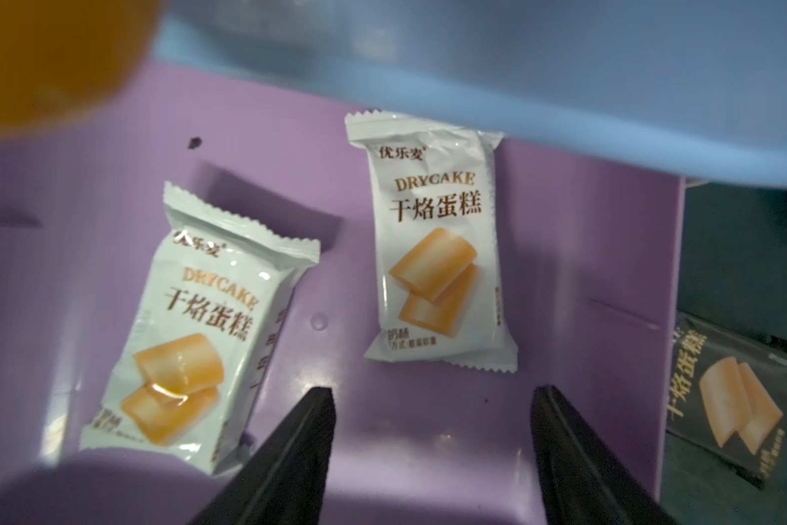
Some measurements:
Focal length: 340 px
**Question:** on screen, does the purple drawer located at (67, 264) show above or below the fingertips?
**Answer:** Above.

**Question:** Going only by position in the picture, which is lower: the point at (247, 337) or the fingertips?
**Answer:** The fingertips.

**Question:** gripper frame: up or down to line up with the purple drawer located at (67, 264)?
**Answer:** Up.

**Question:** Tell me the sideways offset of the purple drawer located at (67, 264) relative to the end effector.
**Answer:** Left: 13.5 cm.

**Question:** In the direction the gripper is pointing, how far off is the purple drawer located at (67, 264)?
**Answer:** 4.1 cm.

